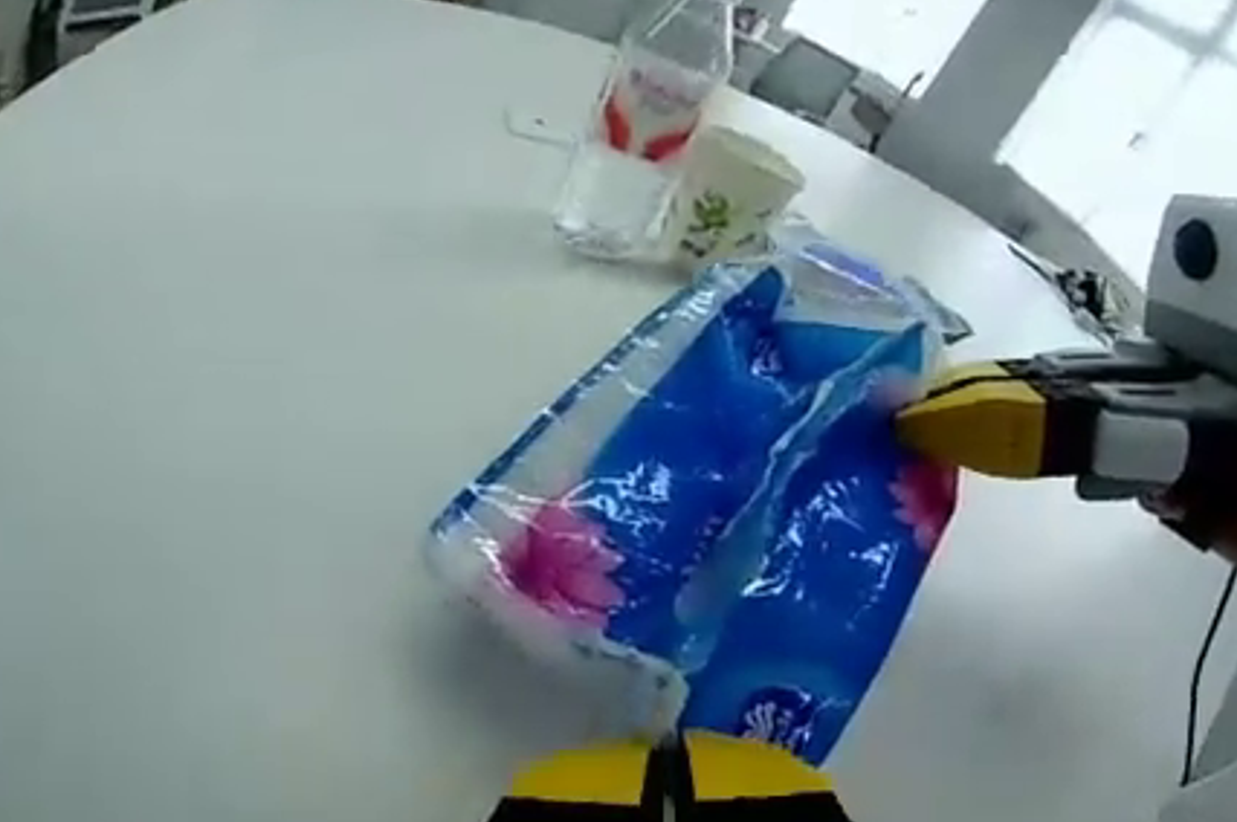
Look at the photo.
The breadth of the blue plastic package is about 0.103 m.
Comparing the bottle with the paper cup, the nearer to the camera is the bottle.
